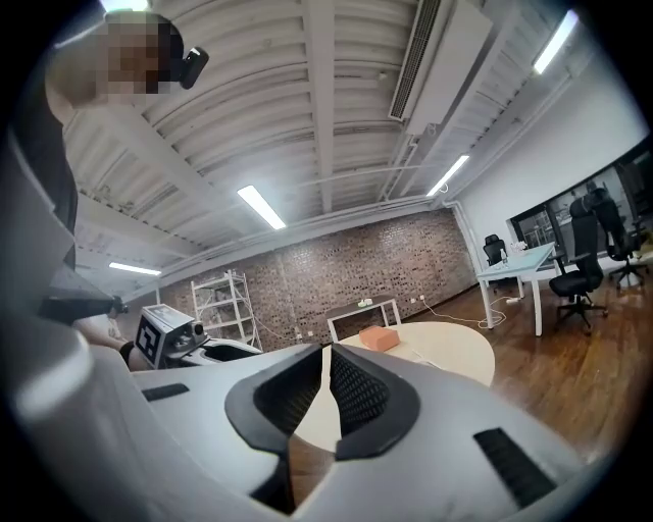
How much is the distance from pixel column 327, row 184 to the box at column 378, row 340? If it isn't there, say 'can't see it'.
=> About 2.27 m.
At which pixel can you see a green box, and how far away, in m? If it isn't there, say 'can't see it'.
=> can't see it
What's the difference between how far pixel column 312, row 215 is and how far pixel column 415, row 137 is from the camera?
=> About 1.56 m.
